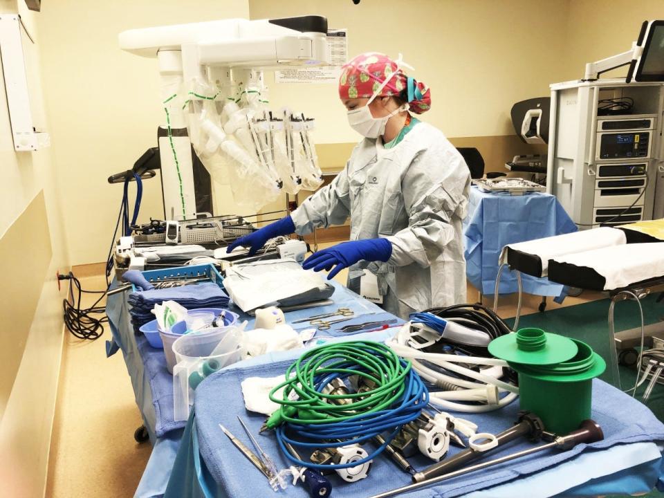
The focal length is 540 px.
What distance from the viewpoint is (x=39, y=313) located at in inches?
93.1

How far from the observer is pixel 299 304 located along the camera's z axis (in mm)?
1701

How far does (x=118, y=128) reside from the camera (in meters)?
4.39

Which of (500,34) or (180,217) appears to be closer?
(180,217)

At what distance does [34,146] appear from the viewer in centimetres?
237

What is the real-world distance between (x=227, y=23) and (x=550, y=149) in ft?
9.14

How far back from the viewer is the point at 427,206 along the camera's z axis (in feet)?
5.96

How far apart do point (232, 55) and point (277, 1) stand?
3.18 metres

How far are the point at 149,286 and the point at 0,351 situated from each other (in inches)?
17.3

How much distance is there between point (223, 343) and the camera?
1201 millimetres

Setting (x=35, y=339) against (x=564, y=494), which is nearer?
(x=564, y=494)

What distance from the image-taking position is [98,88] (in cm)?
427

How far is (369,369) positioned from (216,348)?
393 millimetres

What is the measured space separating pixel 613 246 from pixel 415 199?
1.07 meters

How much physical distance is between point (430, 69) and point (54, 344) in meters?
4.52

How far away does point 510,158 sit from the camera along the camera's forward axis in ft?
20.6

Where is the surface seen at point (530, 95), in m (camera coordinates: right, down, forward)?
(2.26, -1.74, 6.19)

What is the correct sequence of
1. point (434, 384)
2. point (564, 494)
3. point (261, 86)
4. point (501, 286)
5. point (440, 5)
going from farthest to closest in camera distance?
point (440, 5)
point (501, 286)
point (261, 86)
point (434, 384)
point (564, 494)

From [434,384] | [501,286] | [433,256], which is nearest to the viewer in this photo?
[434,384]

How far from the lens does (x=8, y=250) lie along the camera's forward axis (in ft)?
5.73

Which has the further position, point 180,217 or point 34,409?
point 180,217

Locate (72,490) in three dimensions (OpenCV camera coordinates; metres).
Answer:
(-1.00, 0.93, 2.09)

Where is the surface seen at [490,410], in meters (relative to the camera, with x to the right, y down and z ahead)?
(0.28, 0.28, 0.95)
